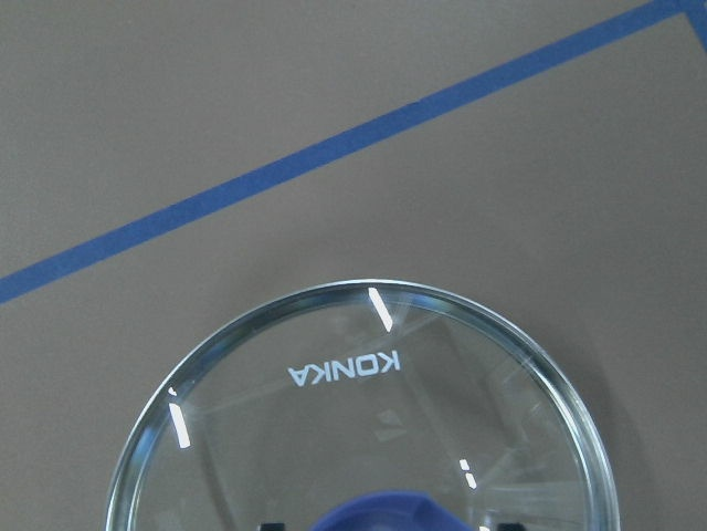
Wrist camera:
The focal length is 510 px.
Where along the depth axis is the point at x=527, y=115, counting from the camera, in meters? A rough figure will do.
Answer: 0.23 meters
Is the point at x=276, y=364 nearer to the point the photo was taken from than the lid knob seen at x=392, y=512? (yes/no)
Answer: no
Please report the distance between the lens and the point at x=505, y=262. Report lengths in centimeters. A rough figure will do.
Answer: 22 centimeters
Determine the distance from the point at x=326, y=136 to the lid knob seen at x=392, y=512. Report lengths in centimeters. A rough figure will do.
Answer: 15 centimeters
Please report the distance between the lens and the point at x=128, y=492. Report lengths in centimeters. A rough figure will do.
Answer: 20 centimeters
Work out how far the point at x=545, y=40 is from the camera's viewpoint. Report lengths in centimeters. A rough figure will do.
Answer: 23 centimeters
